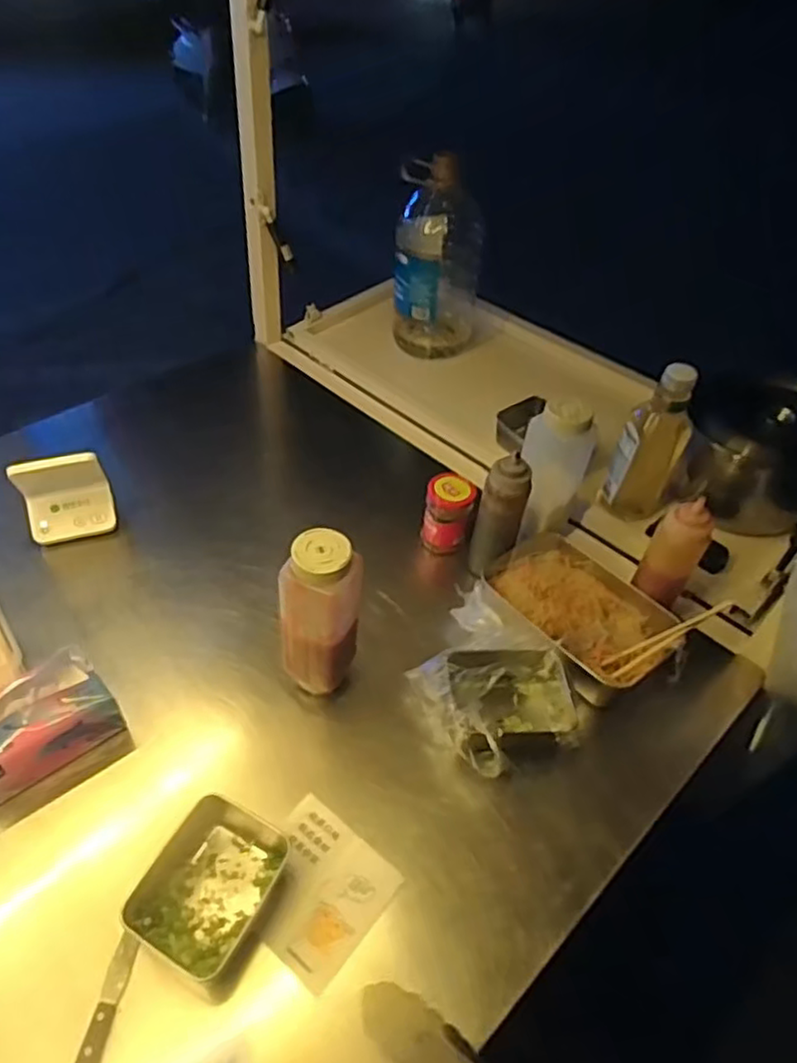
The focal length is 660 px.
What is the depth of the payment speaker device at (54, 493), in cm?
91.3
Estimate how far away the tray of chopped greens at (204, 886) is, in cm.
62.6
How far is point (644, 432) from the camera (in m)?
0.892
